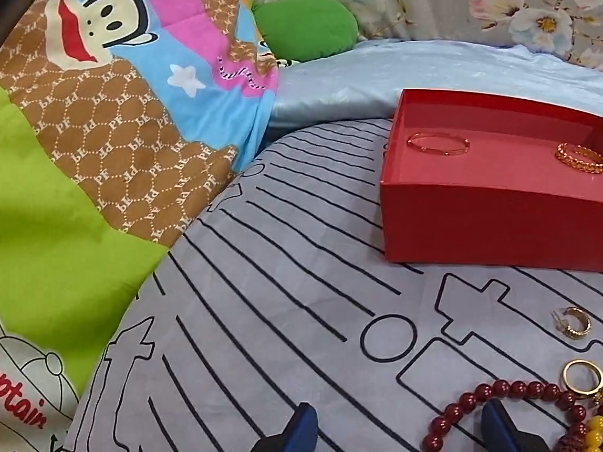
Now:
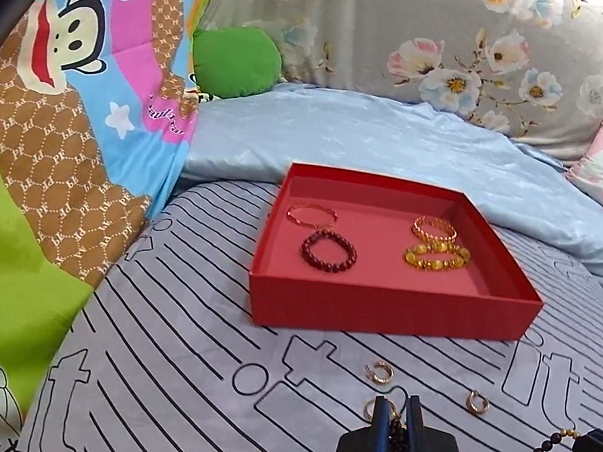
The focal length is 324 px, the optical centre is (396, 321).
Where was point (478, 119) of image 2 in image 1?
[577, 58]
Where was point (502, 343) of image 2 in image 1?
out of view
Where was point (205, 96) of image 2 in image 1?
[283, 61]
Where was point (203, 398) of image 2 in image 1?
[315, 370]
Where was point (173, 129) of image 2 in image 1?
[253, 86]
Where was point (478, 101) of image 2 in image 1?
[572, 40]
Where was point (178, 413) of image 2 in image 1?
[275, 394]
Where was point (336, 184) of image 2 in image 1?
[459, 110]
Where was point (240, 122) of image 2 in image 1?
[328, 72]
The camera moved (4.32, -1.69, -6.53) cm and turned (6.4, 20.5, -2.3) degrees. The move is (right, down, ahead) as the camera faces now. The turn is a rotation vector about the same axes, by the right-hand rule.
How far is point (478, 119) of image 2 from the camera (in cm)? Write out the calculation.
In image 1: (577, 58)
Lens distortion: too large to triangulate
Depth by eye ≈ 103.6 cm
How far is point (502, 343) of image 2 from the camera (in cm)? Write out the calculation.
In image 1: out of view, so can't triangulate
Depth by eye ≈ 29.2 cm
